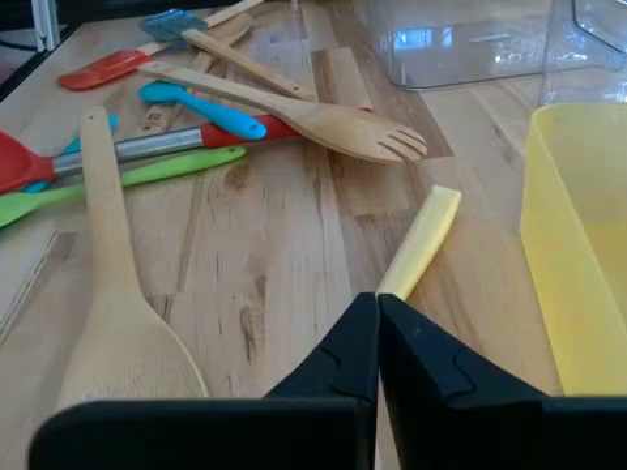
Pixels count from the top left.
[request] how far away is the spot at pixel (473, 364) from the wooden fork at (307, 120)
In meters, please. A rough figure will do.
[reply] 0.25 m
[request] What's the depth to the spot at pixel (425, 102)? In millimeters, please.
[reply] 355 mm
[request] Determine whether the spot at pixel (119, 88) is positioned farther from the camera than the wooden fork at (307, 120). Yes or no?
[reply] yes
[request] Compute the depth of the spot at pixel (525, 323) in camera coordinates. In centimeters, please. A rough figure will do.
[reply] 19 cm
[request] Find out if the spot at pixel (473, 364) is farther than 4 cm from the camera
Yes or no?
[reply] yes
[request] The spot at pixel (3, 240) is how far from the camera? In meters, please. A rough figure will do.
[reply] 0.28 m
